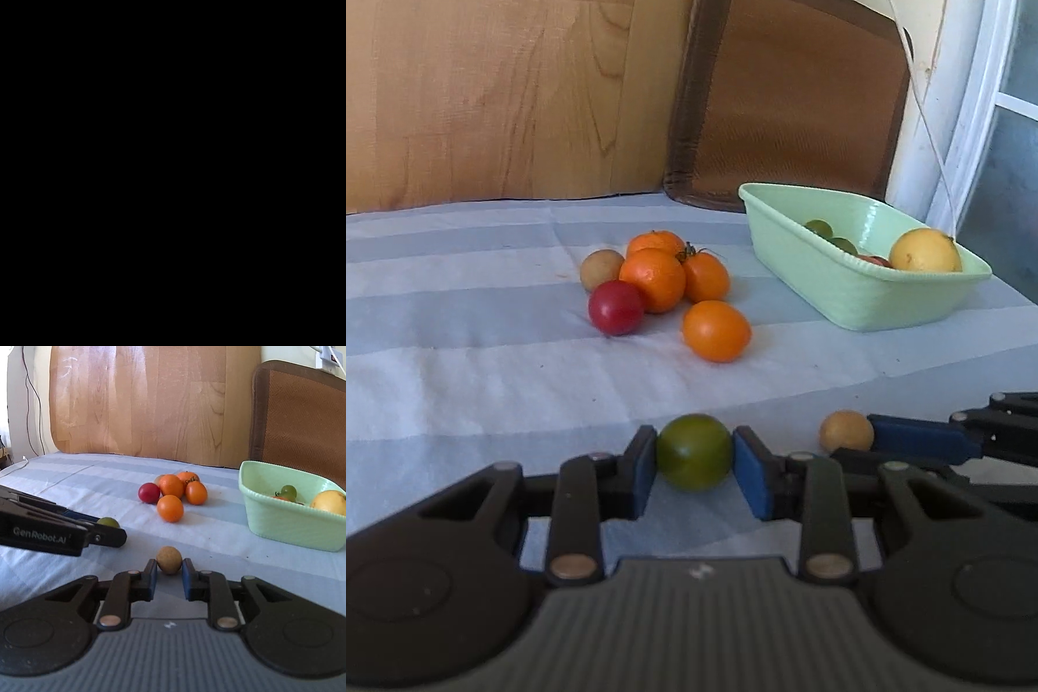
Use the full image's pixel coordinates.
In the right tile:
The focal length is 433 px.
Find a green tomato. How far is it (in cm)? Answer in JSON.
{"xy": [694, 452], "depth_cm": 13.6}
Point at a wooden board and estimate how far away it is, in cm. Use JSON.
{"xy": [458, 71], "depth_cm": 31.1}
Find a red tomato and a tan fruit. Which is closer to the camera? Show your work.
Red tomato: pixel (616, 307), depth ≈ 21.1 cm
Tan fruit: pixel (602, 270), depth ≈ 24.1 cm
Comparison: 21.1 < 24.1
Closer to the camera: red tomato
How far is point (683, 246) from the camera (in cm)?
26.6
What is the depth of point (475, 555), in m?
0.055
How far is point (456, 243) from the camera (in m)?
0.289
